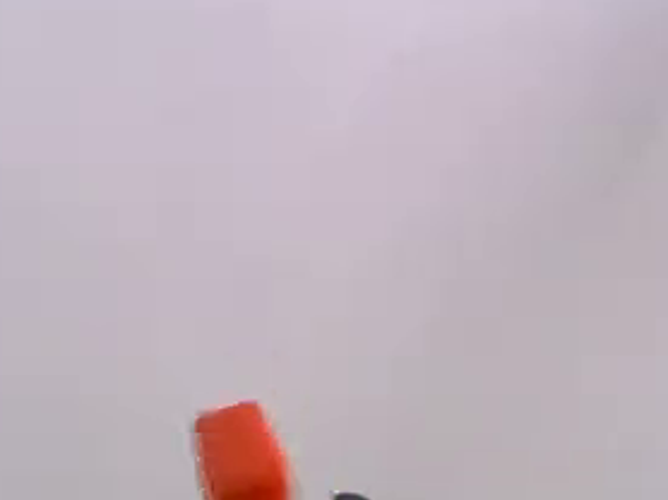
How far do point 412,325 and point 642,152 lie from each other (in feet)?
1.079

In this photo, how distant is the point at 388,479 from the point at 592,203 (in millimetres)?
351

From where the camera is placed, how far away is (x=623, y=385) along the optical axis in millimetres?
947

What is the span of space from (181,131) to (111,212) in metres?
0.059

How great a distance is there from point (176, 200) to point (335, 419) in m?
0.347

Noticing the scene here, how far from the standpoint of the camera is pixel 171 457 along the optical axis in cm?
68.1

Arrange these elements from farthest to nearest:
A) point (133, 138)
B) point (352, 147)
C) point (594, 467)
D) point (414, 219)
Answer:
1. point (594, 467)
2. point (414, 219)
3. point (352, 147)
4. point (133, 138)

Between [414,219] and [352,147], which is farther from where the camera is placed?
[414,219]

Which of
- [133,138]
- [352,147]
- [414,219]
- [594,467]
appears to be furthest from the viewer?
[594,467]

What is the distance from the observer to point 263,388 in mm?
718

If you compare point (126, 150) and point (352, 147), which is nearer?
point (126, 150)

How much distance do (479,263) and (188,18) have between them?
1.482ft

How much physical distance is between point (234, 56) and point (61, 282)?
0.516 feet

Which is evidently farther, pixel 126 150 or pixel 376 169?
pixel 376 169

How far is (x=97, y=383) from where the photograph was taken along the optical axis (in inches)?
22.93

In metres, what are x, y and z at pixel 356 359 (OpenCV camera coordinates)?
(0.018, 0.091, 0.792)

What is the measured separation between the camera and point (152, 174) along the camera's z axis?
518 millimetres

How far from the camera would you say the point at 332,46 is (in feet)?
1.854

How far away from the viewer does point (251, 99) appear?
54.0 cm

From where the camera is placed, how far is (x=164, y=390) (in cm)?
63.4

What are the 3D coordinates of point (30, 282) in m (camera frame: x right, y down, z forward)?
(-0.164, 0.017, 0.499)

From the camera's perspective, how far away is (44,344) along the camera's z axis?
0.531 m

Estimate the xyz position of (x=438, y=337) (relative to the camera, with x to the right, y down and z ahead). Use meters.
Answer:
(0.096, 0.081, 0.882)
